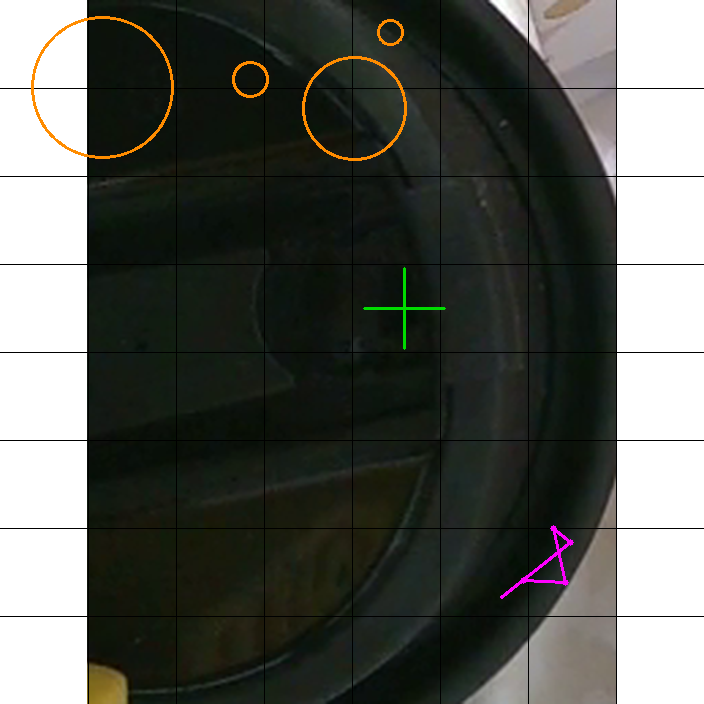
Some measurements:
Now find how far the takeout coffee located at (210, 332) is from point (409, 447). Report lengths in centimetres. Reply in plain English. distance from point (409, 447) to the takeout coffee located at (210, 332) is roughly 2.1 centimeters
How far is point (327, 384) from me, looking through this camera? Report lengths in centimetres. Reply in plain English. The distance from the camera to point (327, 384) is 9.8 centimeters.
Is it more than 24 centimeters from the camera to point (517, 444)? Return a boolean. False
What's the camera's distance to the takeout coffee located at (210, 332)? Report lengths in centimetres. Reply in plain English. The takeout coffee located at (210, 332) sits 10.1 centimeters from the camera.
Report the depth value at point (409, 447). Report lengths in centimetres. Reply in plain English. The distance between the lens and point (409, 447) is 9.6 centimeters.
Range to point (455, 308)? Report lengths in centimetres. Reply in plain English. Point (455, 308) is at a depth of 9.2 centimeters.
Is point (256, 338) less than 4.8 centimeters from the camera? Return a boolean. False
